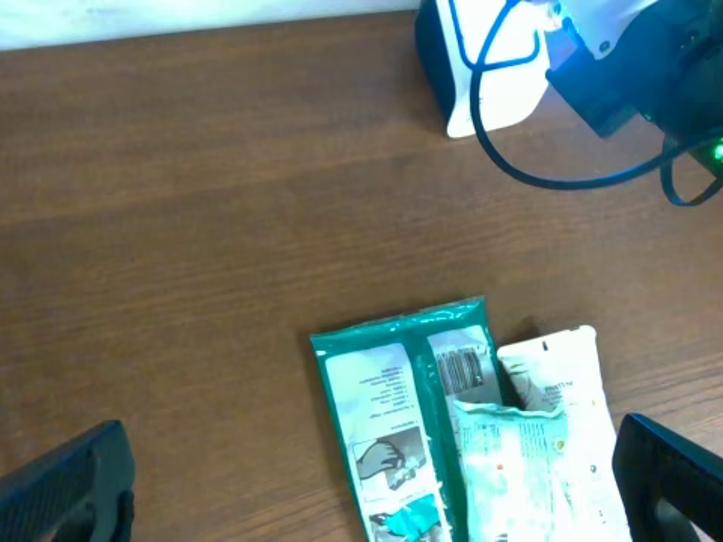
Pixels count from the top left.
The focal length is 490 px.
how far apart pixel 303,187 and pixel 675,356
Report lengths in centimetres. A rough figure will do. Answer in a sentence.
It comes to 36 centimetres.
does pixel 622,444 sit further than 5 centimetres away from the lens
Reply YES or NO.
YES
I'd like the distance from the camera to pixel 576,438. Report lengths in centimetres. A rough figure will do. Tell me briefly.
Depth: 35 centimetres.
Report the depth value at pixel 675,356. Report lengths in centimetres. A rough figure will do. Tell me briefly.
Roughly 42 centimetres.
